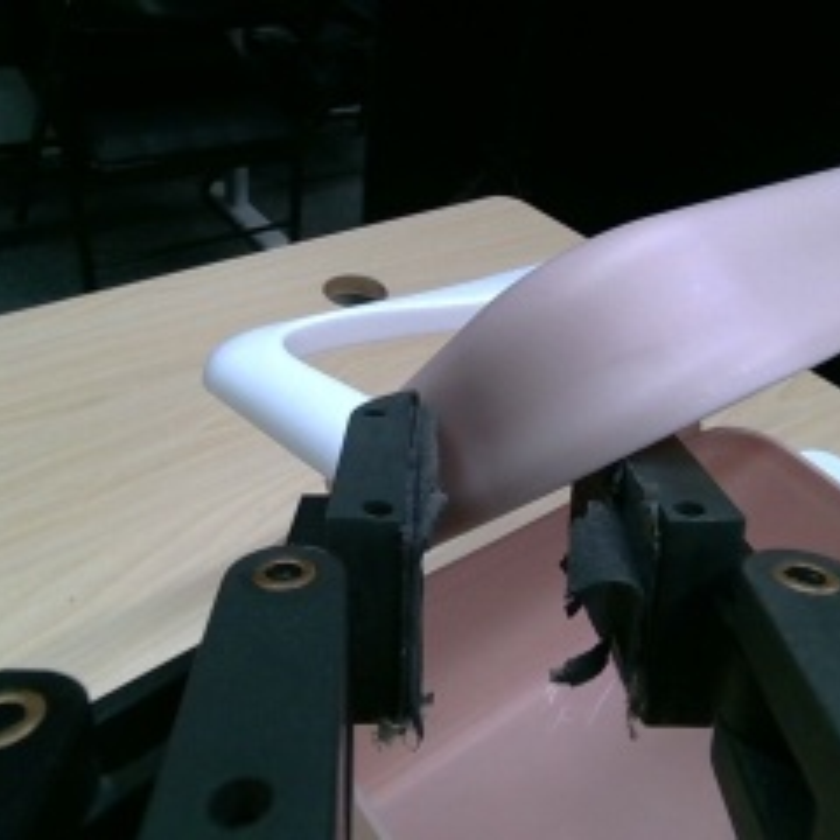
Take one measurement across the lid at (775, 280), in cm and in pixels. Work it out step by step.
True size ≈ 2.3 cm
Edges: (736, 198), (815, 362)
Size in the image = sqrt((815 - 736)^2 + (362 - 198)^2) = 182 px
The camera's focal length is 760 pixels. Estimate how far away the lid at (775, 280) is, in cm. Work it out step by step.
Distance from the camera = focal length * true size / size in the image = 760 * 2.3 / 182 = 9.6 cm
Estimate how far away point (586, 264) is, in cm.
9.1
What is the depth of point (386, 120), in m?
1.412
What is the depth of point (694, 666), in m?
0.080
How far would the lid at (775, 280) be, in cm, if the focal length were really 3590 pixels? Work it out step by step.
Distance from the camera = focal length * true size / size in the image = 3590 * 2.3 / 182 = 45.4 cm
